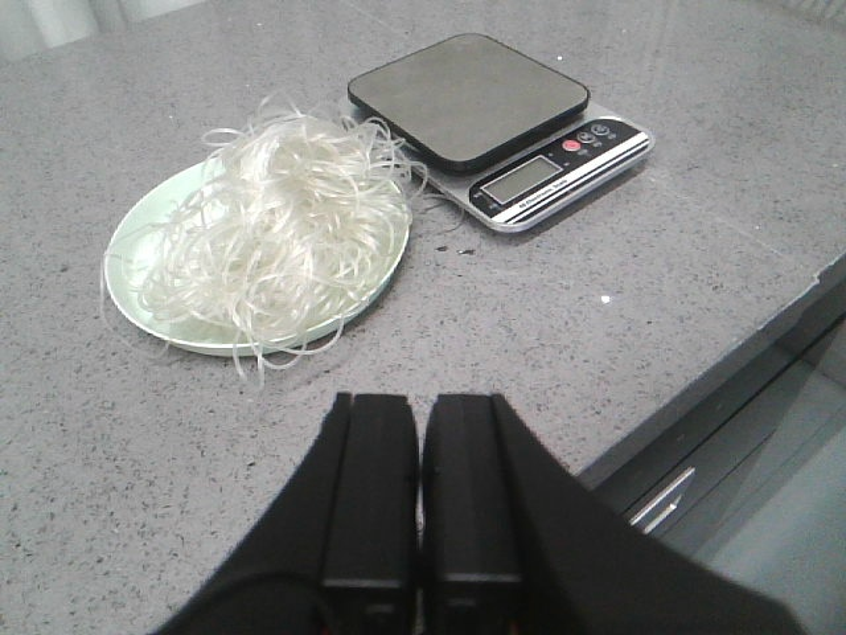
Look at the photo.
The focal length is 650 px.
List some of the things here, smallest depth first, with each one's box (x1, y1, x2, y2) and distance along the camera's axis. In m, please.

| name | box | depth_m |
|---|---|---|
| white noodle pile | [139, 103, 411, 370] | 0.347 |
| light green plate | [104, 164, 408, 356] | 0.409 |
| digital kitchen scale | [348, 34, 654, 233] | 0.433 |

